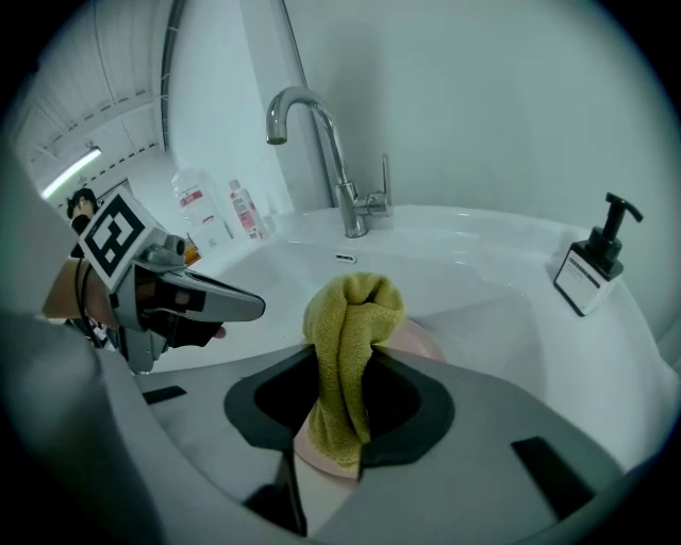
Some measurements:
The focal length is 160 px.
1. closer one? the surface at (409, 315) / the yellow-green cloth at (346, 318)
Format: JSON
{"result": "yellow-green cloth at (346, 318)"}
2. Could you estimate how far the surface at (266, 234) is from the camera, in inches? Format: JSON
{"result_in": 20}
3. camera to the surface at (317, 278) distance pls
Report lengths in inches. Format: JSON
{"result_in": 15}
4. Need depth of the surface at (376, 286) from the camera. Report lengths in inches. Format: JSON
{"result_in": 4}
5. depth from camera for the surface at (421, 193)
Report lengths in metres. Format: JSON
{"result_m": 0.37}
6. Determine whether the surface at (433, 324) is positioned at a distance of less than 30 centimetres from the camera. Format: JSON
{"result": true}
